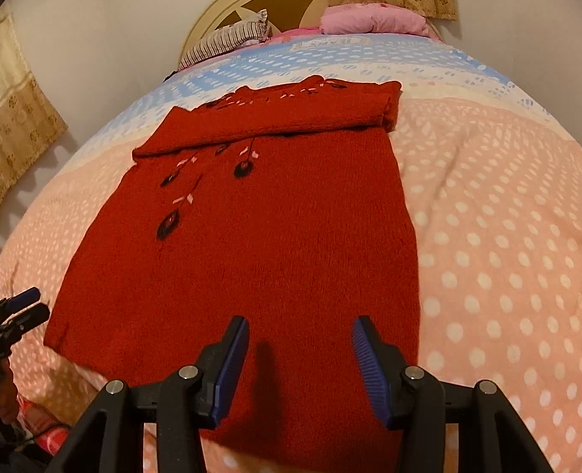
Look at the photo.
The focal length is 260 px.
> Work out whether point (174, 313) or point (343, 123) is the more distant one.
point (343, 123)
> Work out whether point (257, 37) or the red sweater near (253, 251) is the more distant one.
point (257, 37)
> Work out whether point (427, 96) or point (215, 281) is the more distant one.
point (427, 96)
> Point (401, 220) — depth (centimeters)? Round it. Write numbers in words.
fifteen centimetres
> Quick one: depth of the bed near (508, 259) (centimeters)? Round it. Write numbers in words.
thirteen centimetres
